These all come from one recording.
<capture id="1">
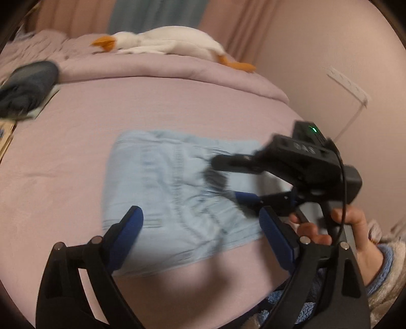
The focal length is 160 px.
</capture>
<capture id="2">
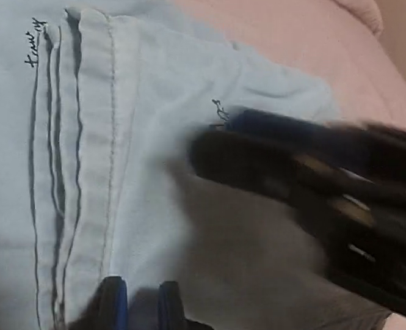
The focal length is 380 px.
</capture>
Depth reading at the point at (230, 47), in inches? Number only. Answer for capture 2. 8.9
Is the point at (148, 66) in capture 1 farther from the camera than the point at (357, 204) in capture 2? Yes.
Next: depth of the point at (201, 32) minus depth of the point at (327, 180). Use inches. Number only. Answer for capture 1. 20.3
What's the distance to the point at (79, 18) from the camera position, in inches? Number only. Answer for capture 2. 5.7
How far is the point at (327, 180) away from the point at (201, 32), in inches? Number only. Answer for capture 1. 35.8
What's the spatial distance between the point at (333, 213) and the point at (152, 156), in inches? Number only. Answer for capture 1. 8.7
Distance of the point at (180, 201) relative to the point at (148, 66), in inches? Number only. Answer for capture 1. 19.7
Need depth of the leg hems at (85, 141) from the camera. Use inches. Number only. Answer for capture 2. 4.9
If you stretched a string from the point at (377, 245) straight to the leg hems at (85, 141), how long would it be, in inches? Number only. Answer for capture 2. 3.9
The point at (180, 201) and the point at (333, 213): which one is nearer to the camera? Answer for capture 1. point at (333, 213)
